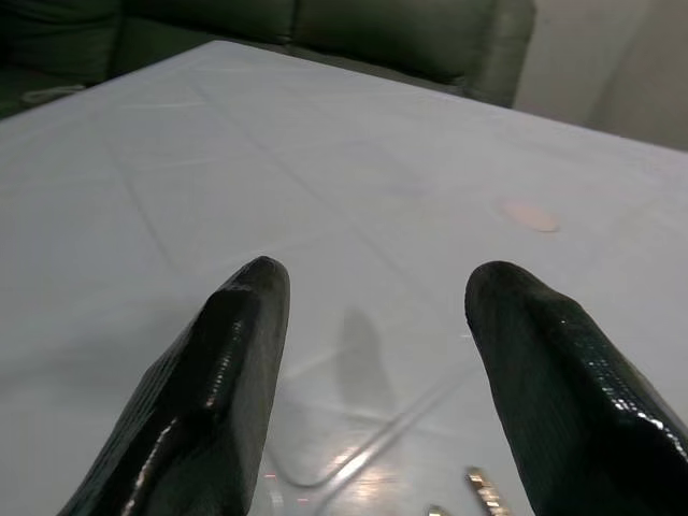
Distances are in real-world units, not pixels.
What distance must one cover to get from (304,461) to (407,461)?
0.036m

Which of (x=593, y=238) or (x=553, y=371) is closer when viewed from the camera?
(x=553, y=371)

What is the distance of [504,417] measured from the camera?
0.277 feet

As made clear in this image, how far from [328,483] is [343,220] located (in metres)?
0.166

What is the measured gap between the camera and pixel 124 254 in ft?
0.670

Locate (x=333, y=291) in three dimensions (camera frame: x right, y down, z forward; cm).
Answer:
(-0.6, 1.8, 21.5)

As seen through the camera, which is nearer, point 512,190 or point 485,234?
point 485,234

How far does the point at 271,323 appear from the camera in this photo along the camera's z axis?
8.2cm

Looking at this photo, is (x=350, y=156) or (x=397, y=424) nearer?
(x=397, y=424)

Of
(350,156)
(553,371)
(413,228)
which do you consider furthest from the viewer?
(350,156)

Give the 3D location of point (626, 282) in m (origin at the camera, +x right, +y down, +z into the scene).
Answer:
(0.187, 0.018, 0.289)

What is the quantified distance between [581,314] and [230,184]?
0.803ft

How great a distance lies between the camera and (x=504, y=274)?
0.299 feet

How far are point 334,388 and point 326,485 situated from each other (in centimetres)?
3.8

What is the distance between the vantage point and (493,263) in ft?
0.331

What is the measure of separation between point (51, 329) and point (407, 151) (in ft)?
1.053

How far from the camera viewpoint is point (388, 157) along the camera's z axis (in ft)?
1.255

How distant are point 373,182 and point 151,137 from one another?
0.166 m

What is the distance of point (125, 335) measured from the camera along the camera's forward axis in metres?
0.167

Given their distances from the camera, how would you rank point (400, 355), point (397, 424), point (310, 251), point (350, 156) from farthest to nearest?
1. point (350, 156)
2. point (310, 251)
3. point (400, 355)
4. point (397, 424)

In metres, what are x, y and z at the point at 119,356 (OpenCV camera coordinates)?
(-0.082, 0.037, 0.159)

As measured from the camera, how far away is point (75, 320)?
167mm

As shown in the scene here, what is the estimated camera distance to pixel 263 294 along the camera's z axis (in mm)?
79
